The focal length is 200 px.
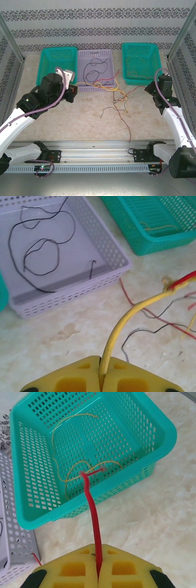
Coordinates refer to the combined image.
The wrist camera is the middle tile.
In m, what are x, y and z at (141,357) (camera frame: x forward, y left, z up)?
(0.417, -0.090, -0.131)

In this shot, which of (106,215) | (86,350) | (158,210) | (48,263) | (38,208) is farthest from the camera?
(158,210)

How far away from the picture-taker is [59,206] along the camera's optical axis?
58.1cm

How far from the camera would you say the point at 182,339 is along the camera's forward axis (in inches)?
17.88

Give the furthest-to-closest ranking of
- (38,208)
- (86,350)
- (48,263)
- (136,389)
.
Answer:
(38,208) > (48,263) > (86,350) > (136,389)

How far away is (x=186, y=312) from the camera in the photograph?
1.614ft

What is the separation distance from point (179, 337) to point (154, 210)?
16.71 inches

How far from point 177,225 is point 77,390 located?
2.183 feet

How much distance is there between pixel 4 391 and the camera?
0.344 metres

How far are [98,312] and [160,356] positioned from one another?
162mm

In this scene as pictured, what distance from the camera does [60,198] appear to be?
0.580m

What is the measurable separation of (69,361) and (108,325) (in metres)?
0.112

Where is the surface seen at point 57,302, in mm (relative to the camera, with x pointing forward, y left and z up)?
(411, 83, -18)

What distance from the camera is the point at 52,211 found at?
567 millimetres

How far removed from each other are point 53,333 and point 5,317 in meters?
0.102

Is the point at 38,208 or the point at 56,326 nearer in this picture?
the point at 56,326

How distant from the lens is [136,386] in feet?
0.237

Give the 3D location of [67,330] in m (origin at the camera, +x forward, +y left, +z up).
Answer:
(0.416, 0.063, -0.075)

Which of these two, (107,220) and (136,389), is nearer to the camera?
(136,389)

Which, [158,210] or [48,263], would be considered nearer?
[48,263]

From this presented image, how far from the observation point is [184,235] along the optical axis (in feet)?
1.537

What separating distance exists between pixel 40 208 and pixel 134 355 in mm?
459

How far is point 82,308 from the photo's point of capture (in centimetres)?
44.6
